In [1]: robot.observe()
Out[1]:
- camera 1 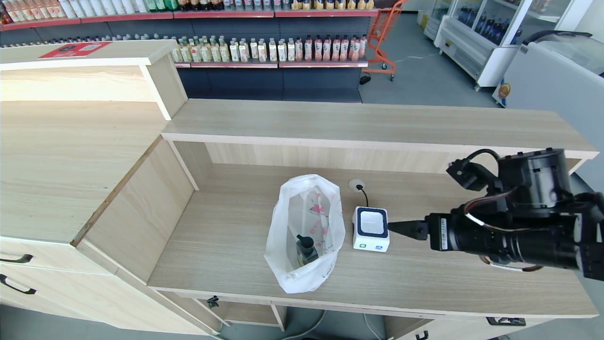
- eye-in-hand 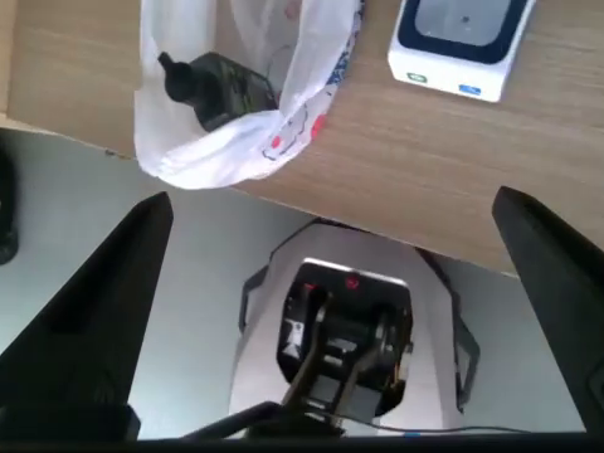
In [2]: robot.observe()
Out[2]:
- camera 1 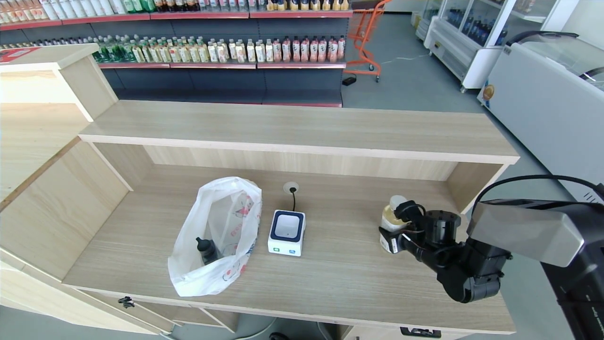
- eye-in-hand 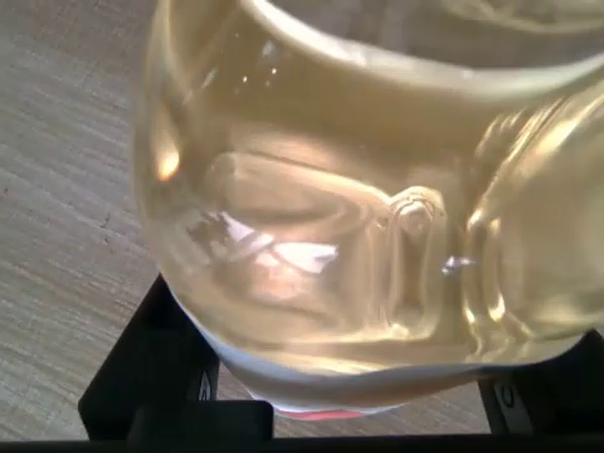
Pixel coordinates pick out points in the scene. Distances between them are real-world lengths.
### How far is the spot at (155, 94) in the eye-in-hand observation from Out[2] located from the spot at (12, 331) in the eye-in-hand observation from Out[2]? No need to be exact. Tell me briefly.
They're about 12 cm apart.

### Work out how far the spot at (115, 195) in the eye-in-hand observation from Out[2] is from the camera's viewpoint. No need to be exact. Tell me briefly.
Approximately 18 cm.

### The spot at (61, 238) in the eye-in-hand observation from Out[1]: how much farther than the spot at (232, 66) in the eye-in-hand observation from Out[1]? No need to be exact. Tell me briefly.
The gap is 120 cm.

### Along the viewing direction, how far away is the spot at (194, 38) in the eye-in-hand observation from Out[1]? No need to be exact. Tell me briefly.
Somewhere near 42 cm.

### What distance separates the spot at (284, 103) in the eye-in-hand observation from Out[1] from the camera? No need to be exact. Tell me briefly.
Approximately 34 cm.

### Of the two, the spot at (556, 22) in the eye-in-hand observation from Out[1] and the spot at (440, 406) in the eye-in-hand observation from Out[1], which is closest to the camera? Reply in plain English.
Closer: the spot at (556, 22) in the eye-in-hand observation from Out[1]

